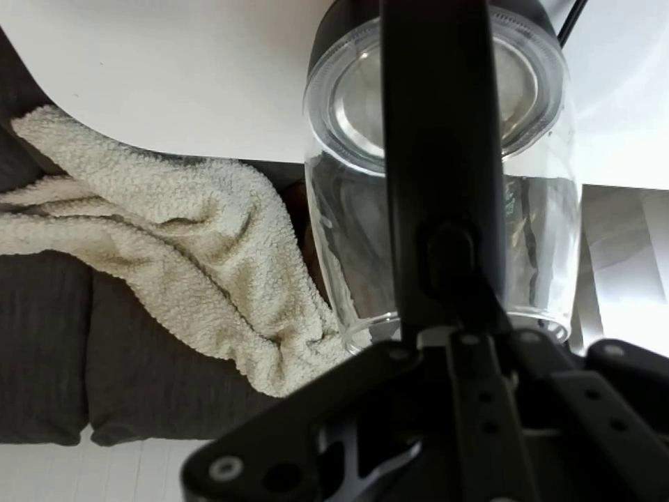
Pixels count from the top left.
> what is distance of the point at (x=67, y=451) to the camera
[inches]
Approximately 54.7 in.
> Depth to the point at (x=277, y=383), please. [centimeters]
Approximately 114.4 cm.
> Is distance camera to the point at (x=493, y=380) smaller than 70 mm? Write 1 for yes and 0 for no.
0
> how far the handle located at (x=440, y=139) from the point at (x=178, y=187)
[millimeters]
Approximately 838 mm.
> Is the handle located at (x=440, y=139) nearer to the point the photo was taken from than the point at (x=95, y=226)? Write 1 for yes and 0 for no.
1
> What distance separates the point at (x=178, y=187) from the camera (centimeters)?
Approximately 93.3 cm.
